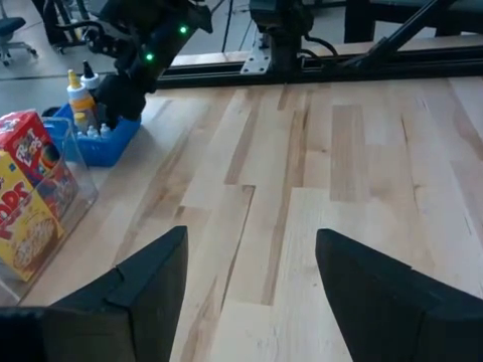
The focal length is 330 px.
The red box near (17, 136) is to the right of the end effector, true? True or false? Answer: False
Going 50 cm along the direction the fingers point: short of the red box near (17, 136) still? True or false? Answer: False
